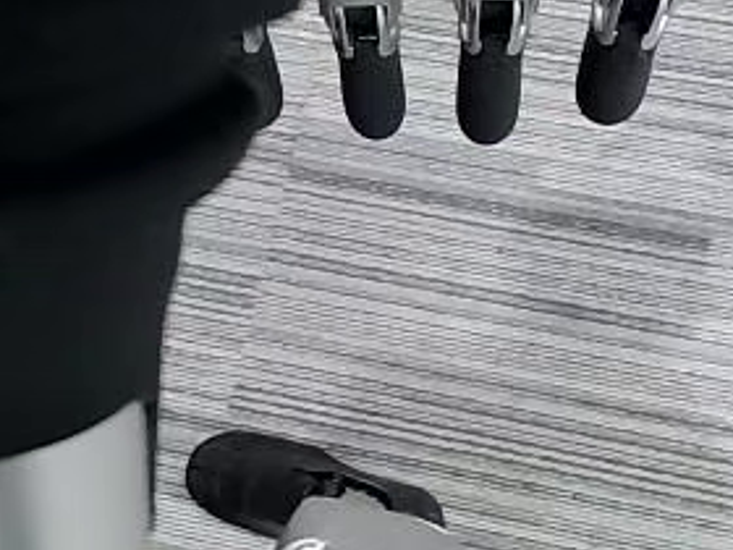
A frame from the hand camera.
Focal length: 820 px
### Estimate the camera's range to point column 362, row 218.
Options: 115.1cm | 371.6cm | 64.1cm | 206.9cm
64.1cm

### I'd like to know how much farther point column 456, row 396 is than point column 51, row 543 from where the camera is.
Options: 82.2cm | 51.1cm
51.1cm

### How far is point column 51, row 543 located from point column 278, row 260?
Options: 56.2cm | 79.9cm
56.2cm

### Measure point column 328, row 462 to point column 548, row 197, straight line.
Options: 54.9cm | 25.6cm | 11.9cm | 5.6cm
25.6cm

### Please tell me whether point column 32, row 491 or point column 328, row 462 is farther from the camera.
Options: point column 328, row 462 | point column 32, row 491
point column 328, row 462

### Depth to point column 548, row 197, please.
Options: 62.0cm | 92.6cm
62.0cm

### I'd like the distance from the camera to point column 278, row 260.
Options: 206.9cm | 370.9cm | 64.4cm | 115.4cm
64.4cm

